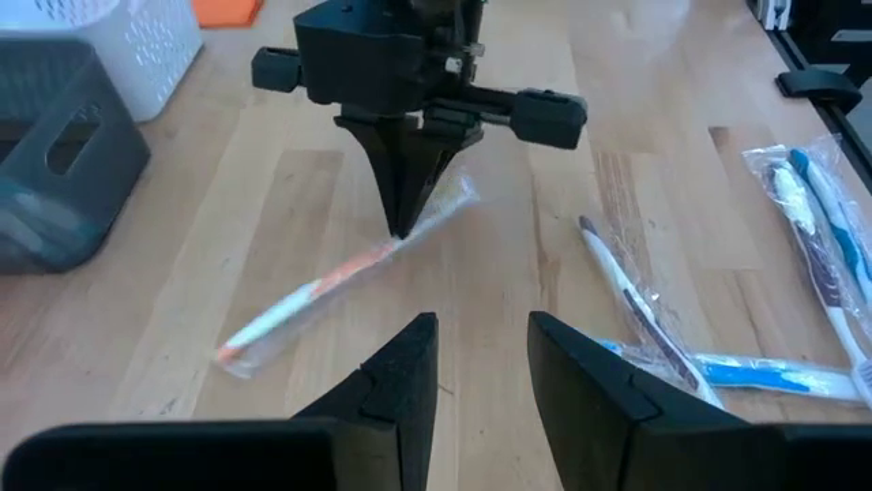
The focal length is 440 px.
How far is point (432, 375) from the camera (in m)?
0.09
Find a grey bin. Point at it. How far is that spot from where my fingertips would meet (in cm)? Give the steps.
Where the fingertips would meet: pixel (480, 327), depth ≈ 11.0 cm
Grey bin: pixel (74, 149), depth ≈ 27.4 cm
Ahead = object depth - fingertip depth = 27.4 - 11.0 = 16.4 cm
Right of the fingertips ≈ -23.9 cm
Down from the fingertips ≈ -8.2 cm
Distance = √(ahead² + right² + down²) = √(16.4² + (-23.9)² + (-8.2)²) = 30.1 cm
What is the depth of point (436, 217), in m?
0.30
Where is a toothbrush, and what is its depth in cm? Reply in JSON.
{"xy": [788, 188], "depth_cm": 29.5}
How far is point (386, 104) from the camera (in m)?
0.19
